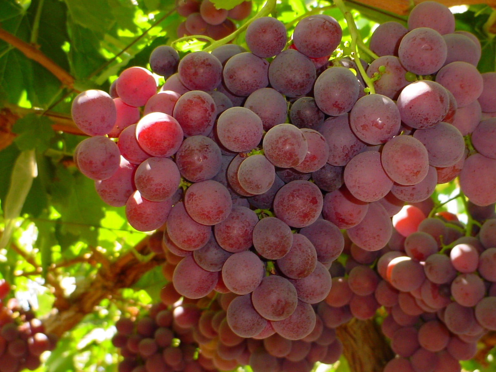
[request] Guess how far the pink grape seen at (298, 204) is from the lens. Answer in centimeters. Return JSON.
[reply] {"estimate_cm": 32}
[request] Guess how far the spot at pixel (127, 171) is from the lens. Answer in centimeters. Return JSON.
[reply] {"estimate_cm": 33}
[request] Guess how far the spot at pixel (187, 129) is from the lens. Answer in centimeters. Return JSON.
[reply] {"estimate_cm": 32}
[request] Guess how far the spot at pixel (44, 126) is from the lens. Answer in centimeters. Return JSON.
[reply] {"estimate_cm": 43}
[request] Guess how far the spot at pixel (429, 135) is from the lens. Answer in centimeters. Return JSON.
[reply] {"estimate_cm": 32}
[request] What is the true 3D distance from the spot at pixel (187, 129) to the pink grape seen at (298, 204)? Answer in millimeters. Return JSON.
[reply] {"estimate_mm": 62}
